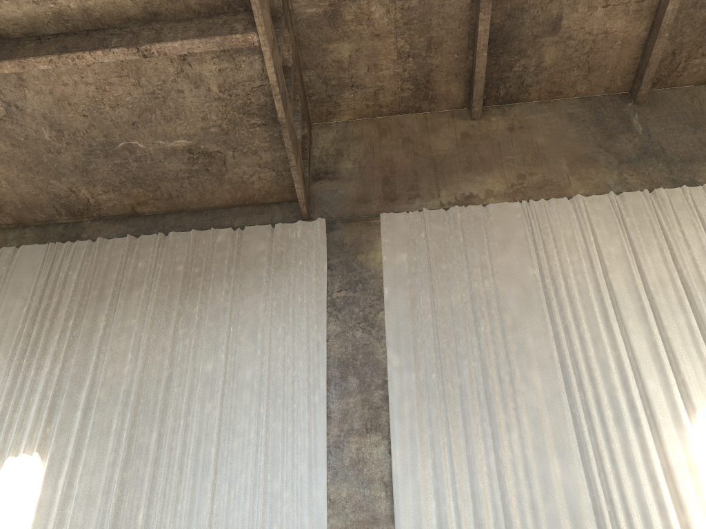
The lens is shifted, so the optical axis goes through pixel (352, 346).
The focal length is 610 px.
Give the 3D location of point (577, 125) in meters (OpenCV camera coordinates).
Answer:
(4.37, -4.30, 11.79)

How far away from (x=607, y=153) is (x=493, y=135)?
6.99ft

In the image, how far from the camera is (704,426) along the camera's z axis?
8.12 meters

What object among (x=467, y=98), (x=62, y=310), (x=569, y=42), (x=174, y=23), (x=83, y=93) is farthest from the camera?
(x=467, y=98)

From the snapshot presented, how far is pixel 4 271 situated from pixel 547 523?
397 inches

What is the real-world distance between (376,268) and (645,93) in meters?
6.52

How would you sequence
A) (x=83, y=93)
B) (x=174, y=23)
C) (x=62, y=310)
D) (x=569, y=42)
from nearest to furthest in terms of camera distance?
(x=174, y=23) < (x=83, y=93) < (x=62, y=310) < (x=569, y=42)

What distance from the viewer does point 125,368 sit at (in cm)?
965

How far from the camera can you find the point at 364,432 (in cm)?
881

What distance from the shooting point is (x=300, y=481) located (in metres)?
8.32

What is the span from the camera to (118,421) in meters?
9.09

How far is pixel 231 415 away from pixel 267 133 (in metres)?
4.75

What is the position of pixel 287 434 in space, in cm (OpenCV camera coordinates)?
(-95, 127, 876)

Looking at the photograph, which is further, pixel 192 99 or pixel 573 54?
pixel 573 54

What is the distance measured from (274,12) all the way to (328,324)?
512 cm

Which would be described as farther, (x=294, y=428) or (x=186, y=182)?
(x=186, y=182)

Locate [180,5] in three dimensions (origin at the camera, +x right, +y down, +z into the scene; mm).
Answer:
(-2362, -4688, 8318)

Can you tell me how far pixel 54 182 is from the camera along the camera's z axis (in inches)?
430

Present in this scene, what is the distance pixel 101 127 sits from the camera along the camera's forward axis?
9.96 meters

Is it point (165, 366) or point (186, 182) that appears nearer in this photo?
point (165, 366)

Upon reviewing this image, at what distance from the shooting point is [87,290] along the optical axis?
10608 mm

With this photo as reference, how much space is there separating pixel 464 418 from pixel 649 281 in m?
3.77

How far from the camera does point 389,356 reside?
9255mm
